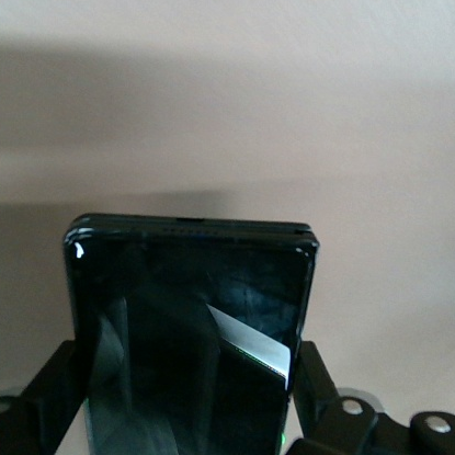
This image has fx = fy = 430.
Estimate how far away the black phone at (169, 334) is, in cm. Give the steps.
Real size ≈ 6.8 cm
Opposite edges: (76, 334), (299, 334)
Size in pixels = 299 - 76 = 223 px
Distance = focal length × real size / size in pixels = 430 × 6.8 / 223 = 13.1 cm
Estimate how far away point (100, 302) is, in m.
0.123
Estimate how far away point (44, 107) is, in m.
0.141
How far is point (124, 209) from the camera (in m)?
0.168
